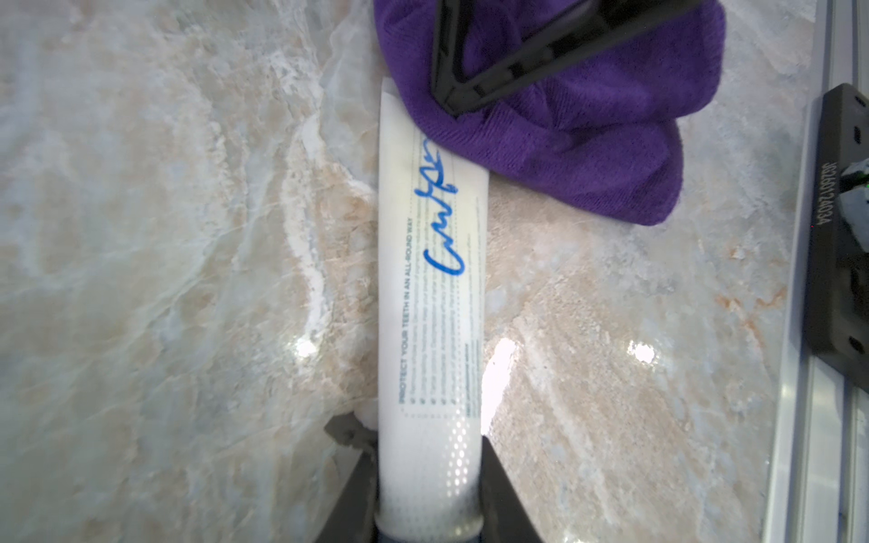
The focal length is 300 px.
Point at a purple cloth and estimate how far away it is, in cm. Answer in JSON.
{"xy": [580, 136], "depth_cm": 13.4}
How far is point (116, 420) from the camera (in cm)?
8.5
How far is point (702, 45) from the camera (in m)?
0.12
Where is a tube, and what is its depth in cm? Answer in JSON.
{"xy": [432, 185], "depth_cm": 11.8}
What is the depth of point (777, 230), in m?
0.17
